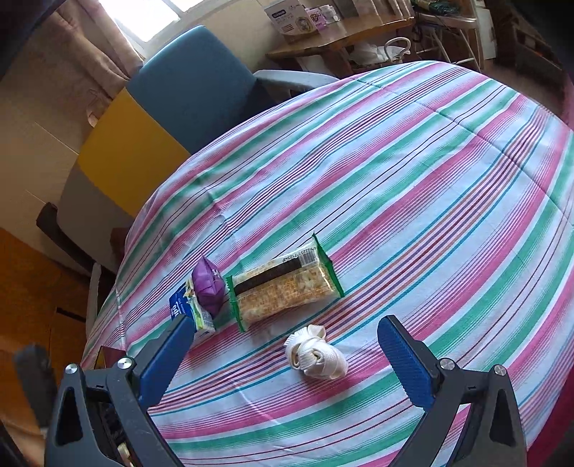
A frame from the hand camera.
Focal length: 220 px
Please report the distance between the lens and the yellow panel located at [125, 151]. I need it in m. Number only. 0.628
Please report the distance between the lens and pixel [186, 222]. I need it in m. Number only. 0.334
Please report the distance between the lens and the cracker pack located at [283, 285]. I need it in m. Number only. 0.189
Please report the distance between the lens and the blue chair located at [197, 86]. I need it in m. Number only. 0.588
